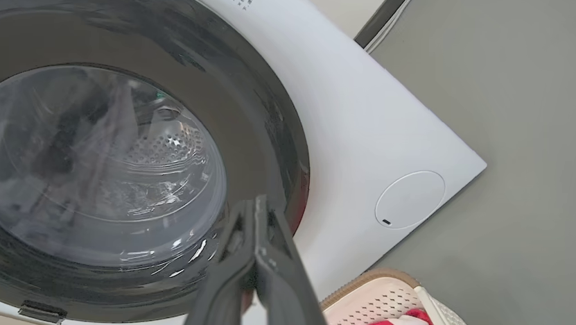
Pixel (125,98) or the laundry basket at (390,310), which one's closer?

pixel (125,98)

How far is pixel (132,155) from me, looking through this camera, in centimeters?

Looks like 40.6 cm.

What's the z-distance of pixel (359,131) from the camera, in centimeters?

Roughly 39.7 cm.

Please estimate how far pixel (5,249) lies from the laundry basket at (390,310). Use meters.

The distance is about 0.508 m.

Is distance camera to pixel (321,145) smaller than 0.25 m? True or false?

False

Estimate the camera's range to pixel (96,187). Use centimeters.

42.3 cm.

